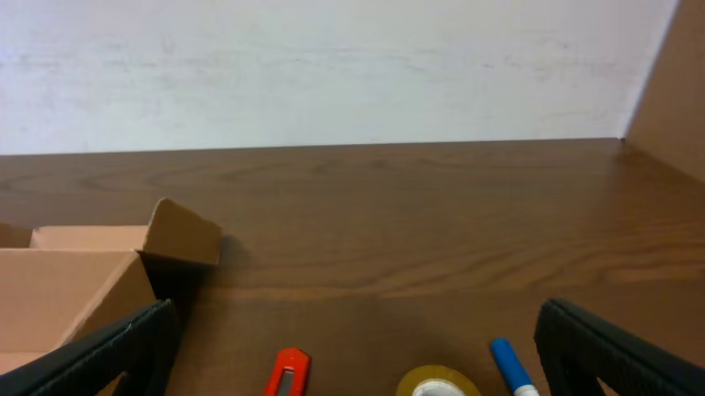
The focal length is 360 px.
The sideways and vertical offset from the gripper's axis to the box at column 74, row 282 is 8 in left and 3 in down.
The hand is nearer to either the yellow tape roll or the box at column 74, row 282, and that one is the yellow tape roll.
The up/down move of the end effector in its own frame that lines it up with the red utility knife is 6 in down.
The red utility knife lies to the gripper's left.
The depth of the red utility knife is 10 in.
